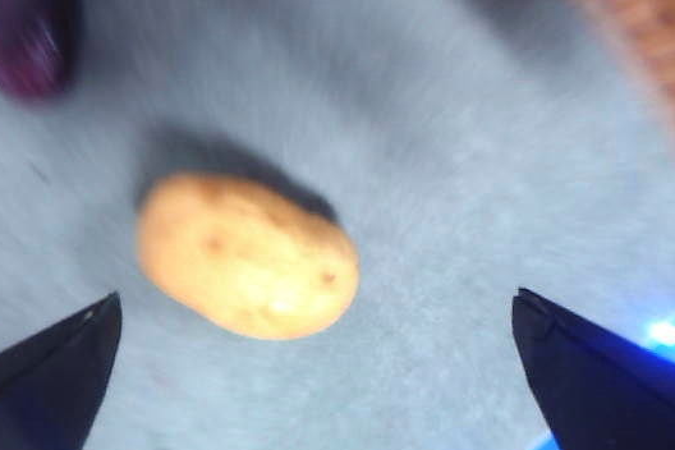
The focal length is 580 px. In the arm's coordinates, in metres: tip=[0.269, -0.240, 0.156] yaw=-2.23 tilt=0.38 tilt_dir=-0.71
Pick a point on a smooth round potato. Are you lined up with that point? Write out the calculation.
Smooth round potato: pixel (247, 257)
Where the gripper would land: (315, 268)
Error right in the image ≈ -0.026 m
Error up in the image ≈ 0.005 m
Image right, in the arm's axes = (cos(yaw), sin(yaw)) = (cos(-2.23), sin(-2.23)) = (-0.612, -0.790)
Image up, in the arm's axes = (-sin(yaw), cos(yaw)) = (0.790, -0.612)
Move = error right × image right + error up × image up = -0.026 × (-0.612, -0.790) + 0.005 × (0.790, -0.612) = (0.020, 0.017) m
Goal = tip + move = (0.269, -0.240) + (0.020, 0.017) = (0.289, -0.223) m
Distance to move = √(0.020² + 0.017²) = 0.026 m
Lined up (within 0.02 m)? 0.026 ≥ 0.02, so no
